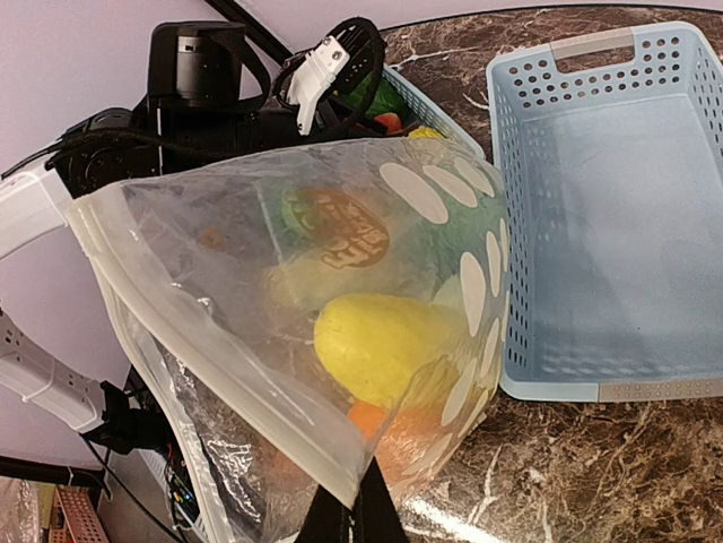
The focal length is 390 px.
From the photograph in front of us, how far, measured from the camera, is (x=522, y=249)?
11.15 inches

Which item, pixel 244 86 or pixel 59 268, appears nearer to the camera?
pixel 59 268

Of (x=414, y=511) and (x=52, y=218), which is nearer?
(x=52, y=218)

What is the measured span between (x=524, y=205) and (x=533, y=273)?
0.059 meters

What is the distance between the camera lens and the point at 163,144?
23.6 cm

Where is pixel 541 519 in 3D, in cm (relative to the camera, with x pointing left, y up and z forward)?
(-14.7, -19.1, 23.1)

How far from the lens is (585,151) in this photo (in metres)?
0.308

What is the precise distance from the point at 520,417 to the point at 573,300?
0.104 m

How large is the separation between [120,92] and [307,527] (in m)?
0.735

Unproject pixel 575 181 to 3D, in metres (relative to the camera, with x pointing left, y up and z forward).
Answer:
(-0.205, 0.083, 0.306)

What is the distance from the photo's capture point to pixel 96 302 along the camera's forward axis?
0.604m

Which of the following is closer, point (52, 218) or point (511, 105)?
point (52, 218)

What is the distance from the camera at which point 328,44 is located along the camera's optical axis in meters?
0.254

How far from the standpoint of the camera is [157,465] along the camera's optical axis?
522mm

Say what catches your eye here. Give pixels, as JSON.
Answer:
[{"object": "smooth yellow toy fruit", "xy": [384, 339]}]

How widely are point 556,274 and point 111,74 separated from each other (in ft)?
2.400

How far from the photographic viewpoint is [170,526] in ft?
1.509

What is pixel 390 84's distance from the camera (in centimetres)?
42.6
